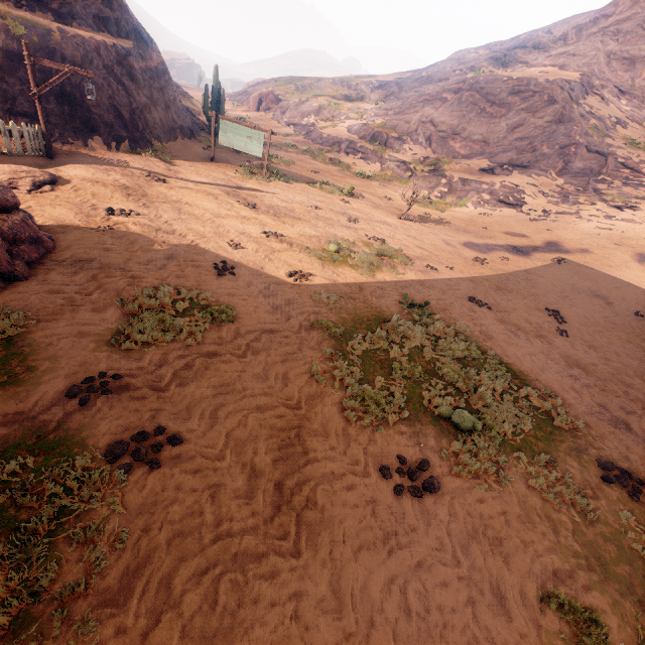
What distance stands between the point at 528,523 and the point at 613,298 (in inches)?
495

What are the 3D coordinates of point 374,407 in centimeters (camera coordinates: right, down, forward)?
(87, 142, 539)

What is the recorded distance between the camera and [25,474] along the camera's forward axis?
3.39 m

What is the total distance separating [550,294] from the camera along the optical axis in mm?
12297

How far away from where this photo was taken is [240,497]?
3.77 meters

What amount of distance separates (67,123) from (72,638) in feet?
52.5

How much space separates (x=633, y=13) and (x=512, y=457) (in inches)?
2051

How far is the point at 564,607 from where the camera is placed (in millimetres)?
3684

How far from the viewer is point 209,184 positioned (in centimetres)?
1344

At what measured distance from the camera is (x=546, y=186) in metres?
22.4

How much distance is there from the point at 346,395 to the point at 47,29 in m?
18.2

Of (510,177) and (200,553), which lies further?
(510,177)

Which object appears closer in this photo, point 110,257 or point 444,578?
point 444,578

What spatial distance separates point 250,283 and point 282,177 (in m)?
11.9

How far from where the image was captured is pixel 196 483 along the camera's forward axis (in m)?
3.74

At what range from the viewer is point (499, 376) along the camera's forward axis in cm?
722

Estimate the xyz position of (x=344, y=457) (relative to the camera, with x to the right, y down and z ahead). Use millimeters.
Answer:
(309, 1918, 4598)

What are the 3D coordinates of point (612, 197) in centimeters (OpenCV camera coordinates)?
(1787, -774, 1989)

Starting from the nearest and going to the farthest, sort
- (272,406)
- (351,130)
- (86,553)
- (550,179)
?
(86,553), (272,406), (550,179), (351,130)

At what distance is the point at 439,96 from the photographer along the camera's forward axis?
105ft

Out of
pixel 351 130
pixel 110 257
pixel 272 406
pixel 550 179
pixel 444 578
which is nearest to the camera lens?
pixel 444 578

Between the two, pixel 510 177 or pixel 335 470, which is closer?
pixel 335 470

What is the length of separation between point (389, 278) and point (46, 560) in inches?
367
